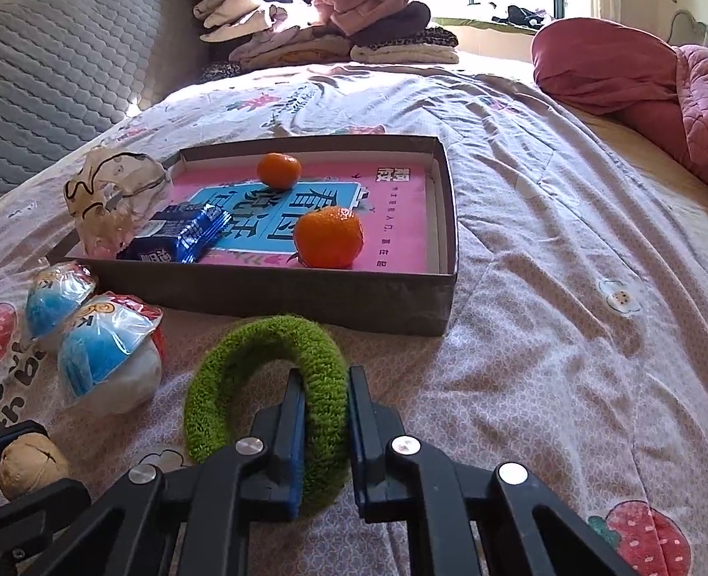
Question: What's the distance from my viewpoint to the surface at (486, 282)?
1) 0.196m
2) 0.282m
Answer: 1

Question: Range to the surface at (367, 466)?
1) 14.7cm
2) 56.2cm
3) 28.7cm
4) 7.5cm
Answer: 4

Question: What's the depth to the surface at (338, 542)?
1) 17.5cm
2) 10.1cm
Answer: 2

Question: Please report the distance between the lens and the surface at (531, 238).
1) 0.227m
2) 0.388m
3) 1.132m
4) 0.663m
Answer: 1

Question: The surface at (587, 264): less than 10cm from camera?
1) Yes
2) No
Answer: 2

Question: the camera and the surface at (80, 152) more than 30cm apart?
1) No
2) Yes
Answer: 2

